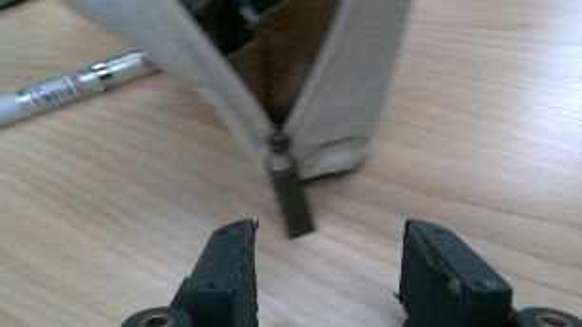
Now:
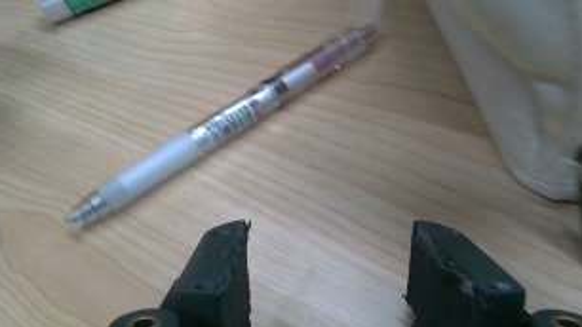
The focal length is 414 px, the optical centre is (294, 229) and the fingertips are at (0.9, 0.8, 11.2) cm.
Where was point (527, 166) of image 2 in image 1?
[253, 157]
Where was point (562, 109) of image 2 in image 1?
[228, 109]
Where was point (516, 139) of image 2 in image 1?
[239, 134]
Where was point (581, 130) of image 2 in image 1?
[254, 126]
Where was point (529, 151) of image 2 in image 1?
[245, 144]
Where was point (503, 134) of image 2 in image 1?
[233, 129]
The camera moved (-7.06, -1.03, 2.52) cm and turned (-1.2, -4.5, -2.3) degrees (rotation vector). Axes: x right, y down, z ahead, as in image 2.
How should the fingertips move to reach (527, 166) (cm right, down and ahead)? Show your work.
In image 1: (253, 157)
Lens distortion: small
With the camera's turn undone = (253, 157) rotated by (1.2, 4.5, 2.3) degrees = (289, 147)
Disparity in x = 289 - 527 = -238 px
Pixels from centre = 289 - 294 = -5 px
Depth = (focal length * move right - pixels from centre * move ahead) / disparity = (414 * (-7.06) - (-5) * 2.52) / (-238) = (-2922.84 - (-12.6)) / (-238) = -2910.24 / (-238) = 12.2 cm
Right of the camera = (x - centre x) * depth / focal length = (527 - 294) * 12.2 / 414 = 6.9 cm
Down from the camera = (y - centre y) * depth / focal length = (166 - 229) * 12.2 / 414 = -1.9 cm
Offset = (right, down, depth) - fingertips = (6.9, -1.9, 12.2) - (0.9, 0.8, 11.2) = (6.0, -2.7, 1.0) cm
Would the fingertips close on that exact spot? no
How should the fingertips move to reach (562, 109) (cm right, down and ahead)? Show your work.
In image 1: (228, 109)
Lens distortion: small
With the camera's turn undone = (228, 109) rotated by (1.2, 4.5, 2.3) degrees = (266, 99)
Disparity in x = 266 - 562 = -296 px
Pixels from centre = 266 - 294 = -28 px
Depth = (focal length * move right - pixels from centre * move ahead) / disparity = (414 * (-7.06) - (-28) * 2.52) / (-296) = (-2922.84 - (-70.56)) / (-296) = -2852.28 / (-296) = 9.6 cm
Right of the camera = (x - centre x) * depth / focal length = (562 - 294) * 9.6 / 414 = 6.2 cm
Down from the camera = (y - centre y) * depth / focal length = (109 - 229) * 9.6 / 414 = -2.8 cm
Offset = (right, down, depth) - fingertips = (6.2, -2.8, 9.6) - (0.9, 0.8, 11.2) = (5.3, -3.6, -1.6) cm
Would the fingertips close on that exact spot? no
